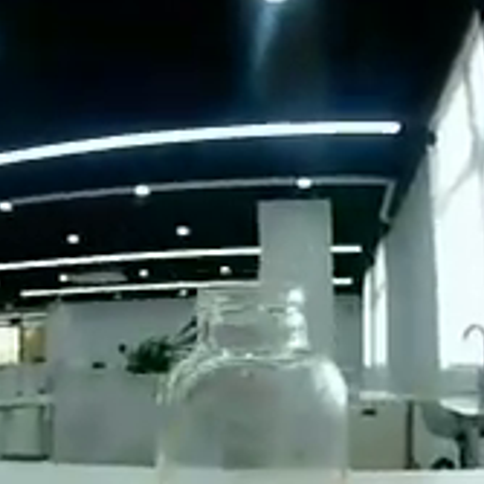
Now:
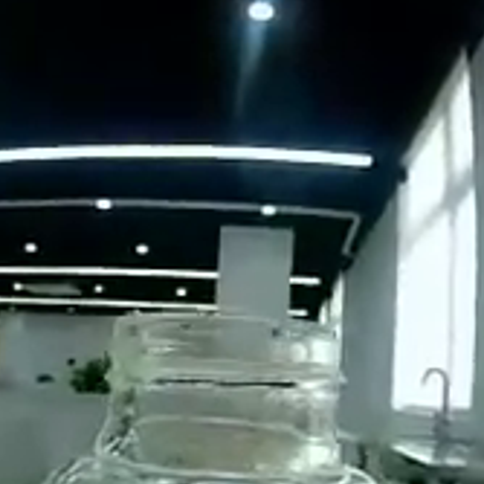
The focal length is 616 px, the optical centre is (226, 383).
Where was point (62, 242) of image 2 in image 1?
[103, 230]
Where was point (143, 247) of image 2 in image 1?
[184, 229]
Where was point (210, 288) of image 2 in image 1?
[252, 264]
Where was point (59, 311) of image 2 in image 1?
[106, 298]
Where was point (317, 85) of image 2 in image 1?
[338, 60]
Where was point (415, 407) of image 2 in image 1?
[461, 364]
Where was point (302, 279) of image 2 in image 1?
[344, 248]
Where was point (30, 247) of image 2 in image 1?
[72, 239]
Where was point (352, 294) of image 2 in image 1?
[393, 259]
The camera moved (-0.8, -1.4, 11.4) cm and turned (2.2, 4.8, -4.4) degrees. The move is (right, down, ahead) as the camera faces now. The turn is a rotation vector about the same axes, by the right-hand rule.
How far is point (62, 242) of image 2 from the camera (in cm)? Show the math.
In image 1: (103, 230)
Lens distortion: too large to triangulate
Estimated depth ~ 481.2 cm
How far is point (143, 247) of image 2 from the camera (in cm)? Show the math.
In image 1: (184, 229)
Lens distortion: small
Corrected for the turn = (184, 229) rotated by (-2.2, -4.8, 4.4) degrees = (143, 248)
Shift in y = 248 - 247 = 1 px, too small to triangulate
Estimated depth ~ 486.9 cm
